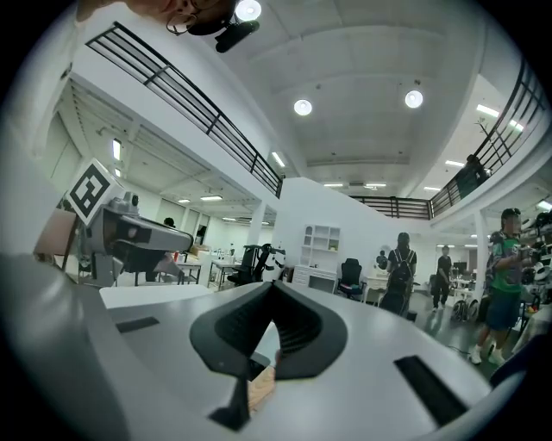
lens-to-spot at pixel 266,113 distance: 11.8 ft.
the spot at pixel 259,174 camera range: 12.4 ft.
depth of the spot at pixel 390,224: 9.2 ft.
the spot at pixel 369,170 z-depth: 19.0 ft.
line length the spot at pixel 266,113 to the spot at pixel 369,170: 19.0 ft.
